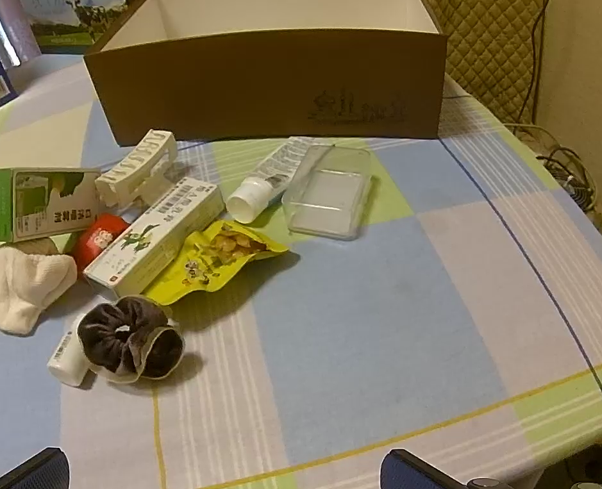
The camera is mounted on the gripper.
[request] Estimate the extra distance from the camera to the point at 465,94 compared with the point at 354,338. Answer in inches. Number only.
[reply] 9.2
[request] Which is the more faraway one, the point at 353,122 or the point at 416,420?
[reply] point at 353,122
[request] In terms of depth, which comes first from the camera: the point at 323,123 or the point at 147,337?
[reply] point at 147,337
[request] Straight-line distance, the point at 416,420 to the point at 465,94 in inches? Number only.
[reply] 16.8
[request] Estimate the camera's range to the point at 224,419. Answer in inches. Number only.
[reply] 11.3
